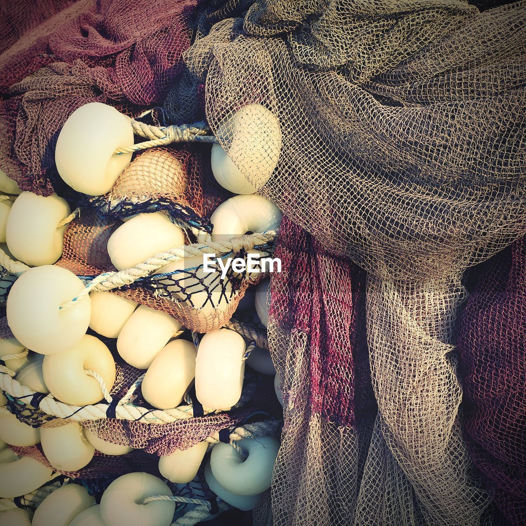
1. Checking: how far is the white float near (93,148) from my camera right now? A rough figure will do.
roughly 43 in
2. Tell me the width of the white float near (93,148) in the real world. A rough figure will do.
roughly 5 in
